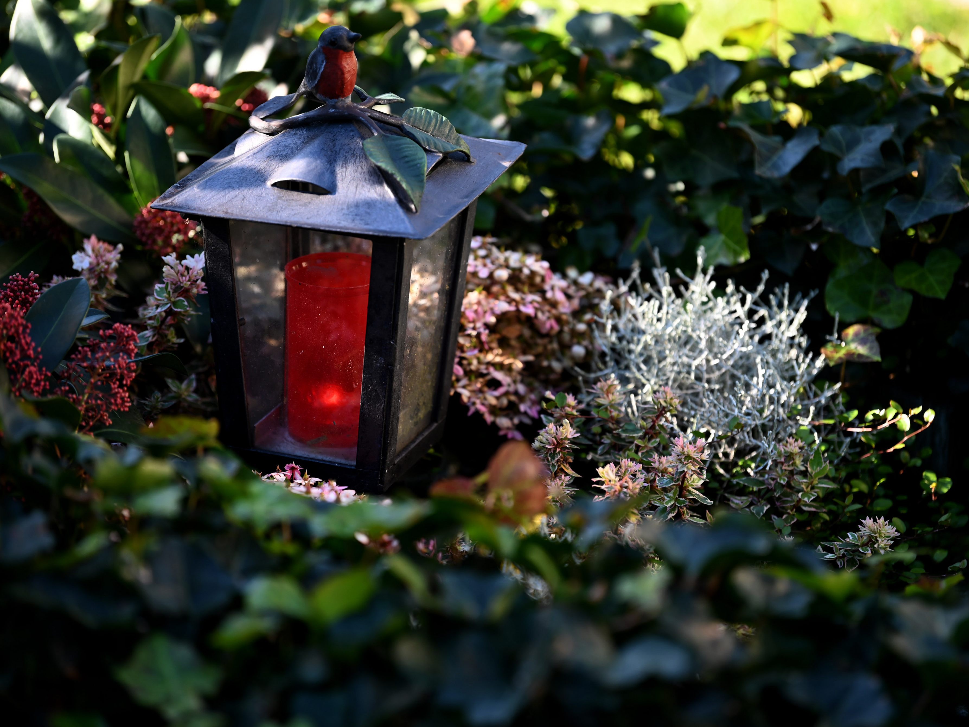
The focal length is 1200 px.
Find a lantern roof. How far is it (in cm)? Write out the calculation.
Position in the image: (332, 182)
Edges: (152, 206), (518, 156)
Span in pixels = √((518 - 152)² + (206 - 156)²) = 369 px
Physical span ≈ 20.6 cm
Depth = focal length · physical span / span in pixels = 1200 · 20.6 / 369 = 67.0 cm
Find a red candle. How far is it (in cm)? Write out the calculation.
Position in the image: (325, 347)
Edges: (321, 446), (329, 252)
Span in pixels = √((329 - 321)² + (446 - 252)²) = 194 px
Physical span ≈ 11.9 cm
Depth = focal length · physical span / span in pixels = 1200 · 11.9 / 194 = 73.6 cm
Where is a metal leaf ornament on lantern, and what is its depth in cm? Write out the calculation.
Position in the image: (371, 124)
Edges: (303, 77), (472, 161)
Span in pixels = √((472 - 303)² + (161 - 77)²) = 189 px
Physical span ≈ 10.8 cm
Depth = focal length · physical span / span in pixels = 1200 · 10.8 / 189 = 68.6 cm
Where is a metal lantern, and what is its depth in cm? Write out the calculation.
Position in the image: (336, 285)
Edges: (329, 475), (344, 29)
Span in pixels = √((344 - 329)² + (475 - 29)²) = 446 px
Physical span ≈ 26.9 cm
Depth = focal length · physical span / span in pixels = 1200 · 26.9 / 446 = 72.4 cm
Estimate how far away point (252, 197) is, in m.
0.660
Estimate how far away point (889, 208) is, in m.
0.895
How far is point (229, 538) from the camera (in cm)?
51.2
